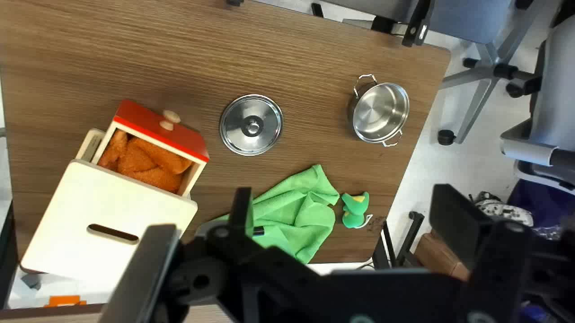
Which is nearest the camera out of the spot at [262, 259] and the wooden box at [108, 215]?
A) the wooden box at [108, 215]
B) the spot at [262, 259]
B
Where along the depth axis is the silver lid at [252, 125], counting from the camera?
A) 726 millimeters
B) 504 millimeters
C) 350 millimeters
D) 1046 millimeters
B
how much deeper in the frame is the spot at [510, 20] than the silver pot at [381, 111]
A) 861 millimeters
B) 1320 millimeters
A
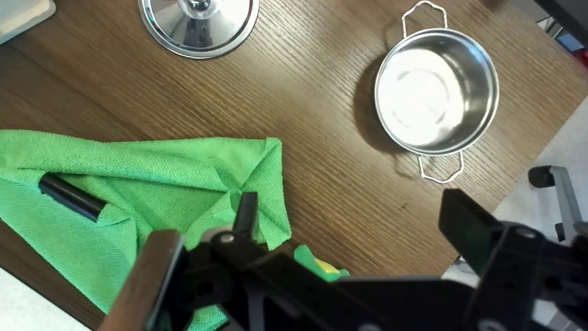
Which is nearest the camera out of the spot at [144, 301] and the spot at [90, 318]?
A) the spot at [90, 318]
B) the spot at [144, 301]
B
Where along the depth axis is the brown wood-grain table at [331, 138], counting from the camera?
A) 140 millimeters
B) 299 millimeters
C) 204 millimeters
B
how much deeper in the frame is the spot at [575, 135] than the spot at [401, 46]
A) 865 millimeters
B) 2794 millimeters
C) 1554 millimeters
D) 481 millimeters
A
